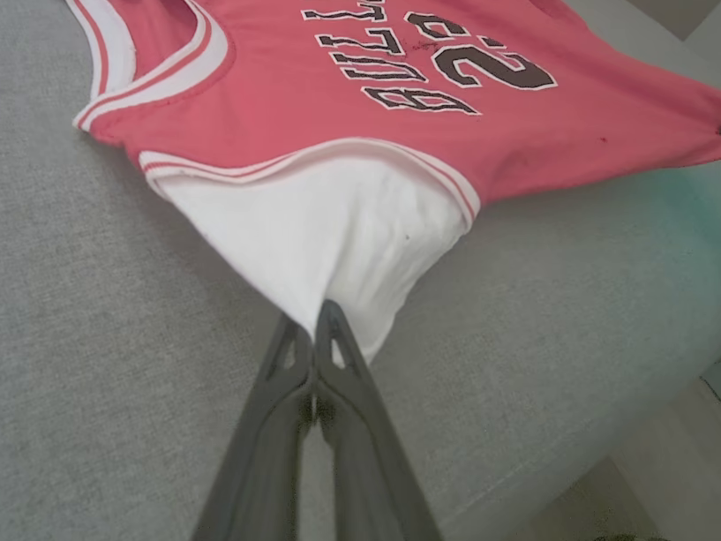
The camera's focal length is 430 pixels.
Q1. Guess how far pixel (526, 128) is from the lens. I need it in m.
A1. approx. 0.254 m

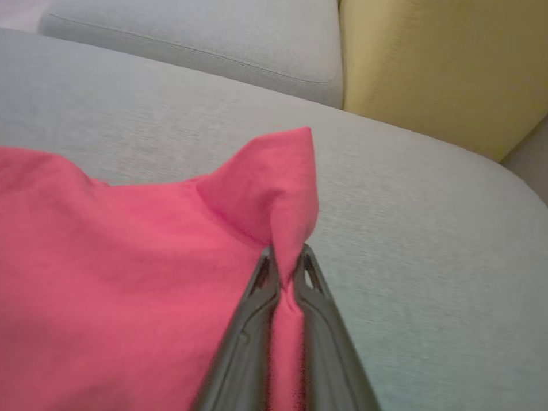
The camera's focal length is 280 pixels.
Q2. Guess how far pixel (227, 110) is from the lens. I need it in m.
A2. approx. 0.336 m

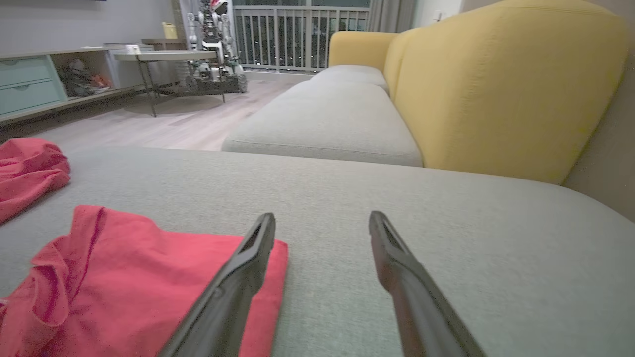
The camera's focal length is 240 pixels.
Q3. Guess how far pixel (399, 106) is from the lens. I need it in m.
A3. approx. 1.213 m

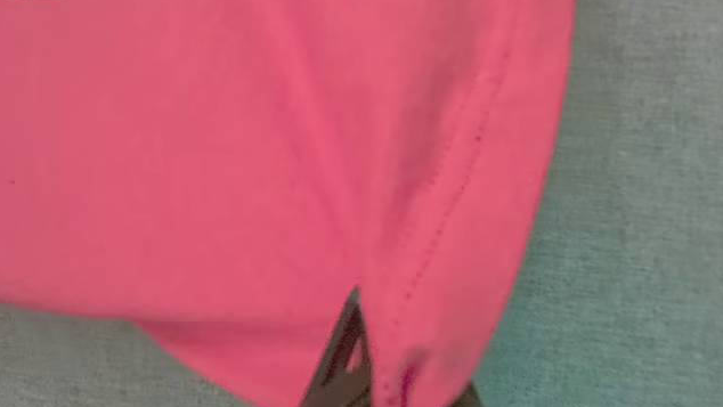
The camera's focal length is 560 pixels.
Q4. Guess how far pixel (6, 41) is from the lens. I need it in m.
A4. approx. 0.180 m

